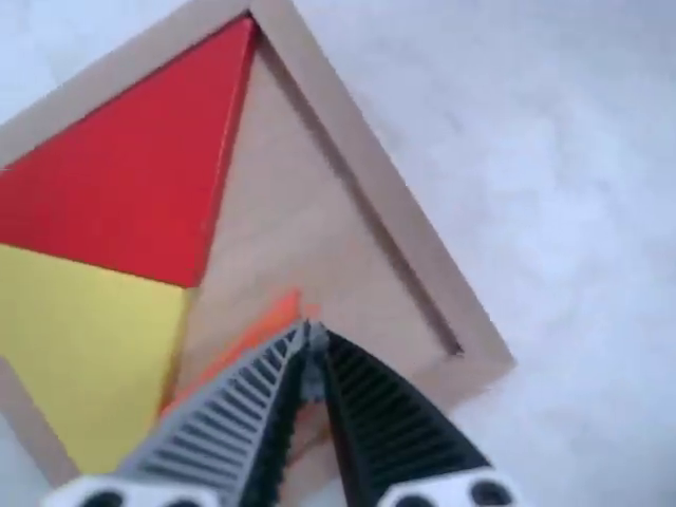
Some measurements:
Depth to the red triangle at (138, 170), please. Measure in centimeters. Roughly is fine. 12 centimeters
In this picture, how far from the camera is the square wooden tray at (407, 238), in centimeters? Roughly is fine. 12 centimeters
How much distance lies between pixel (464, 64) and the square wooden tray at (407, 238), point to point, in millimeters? 47 millimeters
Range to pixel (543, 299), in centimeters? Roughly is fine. 13 centimeters
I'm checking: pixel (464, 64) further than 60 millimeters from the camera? yes
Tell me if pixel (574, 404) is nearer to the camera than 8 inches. yes
